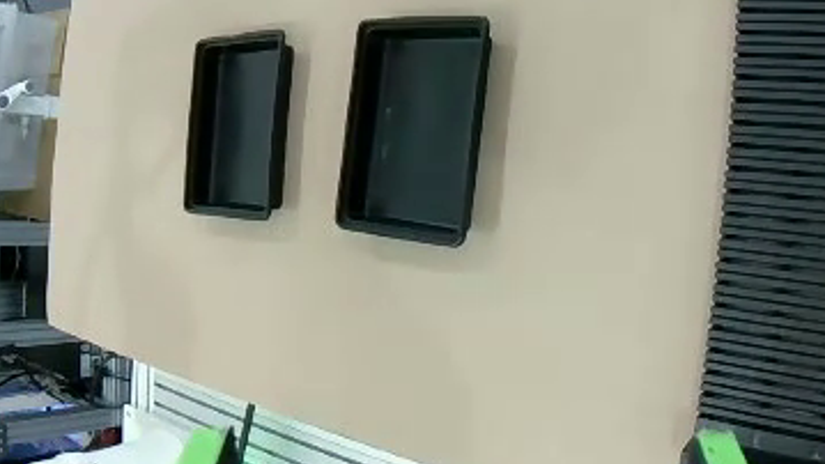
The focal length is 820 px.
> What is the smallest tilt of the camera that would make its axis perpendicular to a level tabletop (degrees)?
37
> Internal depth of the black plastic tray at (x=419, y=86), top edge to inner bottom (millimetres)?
30
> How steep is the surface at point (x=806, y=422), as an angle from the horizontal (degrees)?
5
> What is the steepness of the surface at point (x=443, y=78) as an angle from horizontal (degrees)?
1
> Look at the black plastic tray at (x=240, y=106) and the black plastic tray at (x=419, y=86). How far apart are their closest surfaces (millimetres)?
89
